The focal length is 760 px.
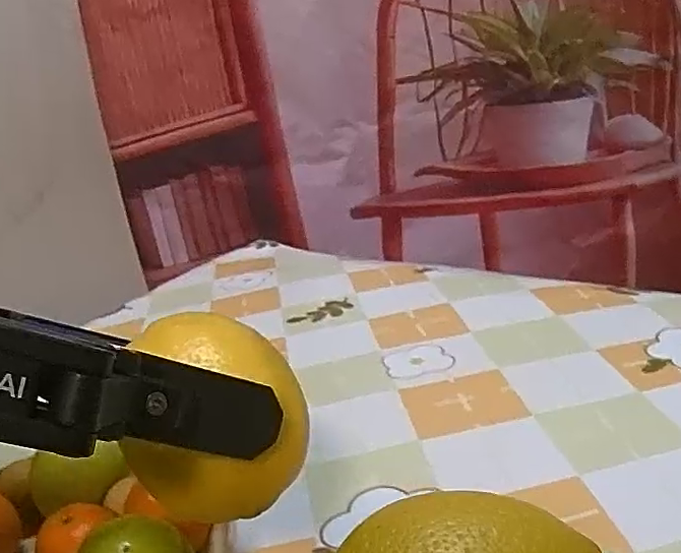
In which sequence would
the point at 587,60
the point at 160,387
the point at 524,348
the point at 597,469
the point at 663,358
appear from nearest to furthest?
the point at 160,387 → the point at 597,469 → the point at 663,358 → the point at 524,348 → the point at 587,60

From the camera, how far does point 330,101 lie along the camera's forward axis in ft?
2.969

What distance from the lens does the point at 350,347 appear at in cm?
46.4

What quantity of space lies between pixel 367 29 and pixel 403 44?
0.152ft

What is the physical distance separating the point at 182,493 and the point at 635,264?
0.912 meters

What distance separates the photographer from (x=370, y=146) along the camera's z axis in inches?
36.48

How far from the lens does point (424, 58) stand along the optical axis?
896 millimetres

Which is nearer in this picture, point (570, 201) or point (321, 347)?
point (321, 347)

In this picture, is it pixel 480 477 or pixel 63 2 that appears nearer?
pixel 480 477

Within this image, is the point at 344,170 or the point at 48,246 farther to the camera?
the point at 48,246

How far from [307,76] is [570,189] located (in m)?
0.364

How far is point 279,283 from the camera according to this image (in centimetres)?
61.4

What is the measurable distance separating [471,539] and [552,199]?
881 millimetres

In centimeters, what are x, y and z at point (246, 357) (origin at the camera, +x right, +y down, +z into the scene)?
(-2.5, 2.1, 20.1)

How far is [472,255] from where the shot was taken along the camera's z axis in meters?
0.977

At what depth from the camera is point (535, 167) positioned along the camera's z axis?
94.2cm

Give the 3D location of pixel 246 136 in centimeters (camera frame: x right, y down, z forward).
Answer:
(-11.6, -17.0, 90.7)

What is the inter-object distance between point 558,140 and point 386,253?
263 mm

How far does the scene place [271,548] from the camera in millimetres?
290

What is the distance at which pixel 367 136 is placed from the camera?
3.024ft

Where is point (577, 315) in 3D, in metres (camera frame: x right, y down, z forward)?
(0.144, 0.022, 0.446)

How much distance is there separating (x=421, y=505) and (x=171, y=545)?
0.139 m

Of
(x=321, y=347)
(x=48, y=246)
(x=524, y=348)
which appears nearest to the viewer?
(x=524, y=348)
